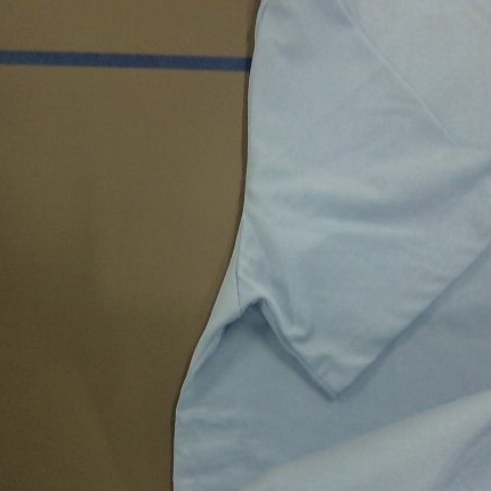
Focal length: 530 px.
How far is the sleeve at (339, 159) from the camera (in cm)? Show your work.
True span ≈ 16.7 cm
Opposite edges: (236, 264), (410, 89)
Apparent span = √((410 - 236)² + (264 - 89)²) = 247 px
Distance from the camera = focal length · true span / apparent span = 530 · 16.7 / 247 = 35.8 cm
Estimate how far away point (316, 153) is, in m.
0.353
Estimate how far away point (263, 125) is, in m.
0.355
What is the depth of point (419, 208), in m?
0.348
